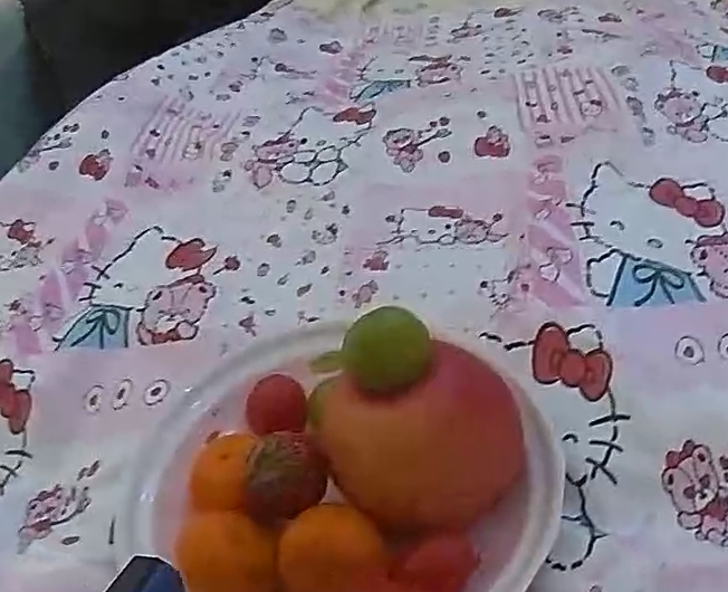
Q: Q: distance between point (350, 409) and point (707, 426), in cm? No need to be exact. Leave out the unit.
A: 15
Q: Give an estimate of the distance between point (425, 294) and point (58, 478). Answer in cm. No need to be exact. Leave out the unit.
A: 23
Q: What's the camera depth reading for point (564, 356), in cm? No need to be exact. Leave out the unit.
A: 32
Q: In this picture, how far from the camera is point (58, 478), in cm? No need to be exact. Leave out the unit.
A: 34
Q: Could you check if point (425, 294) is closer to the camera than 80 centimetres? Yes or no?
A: yes
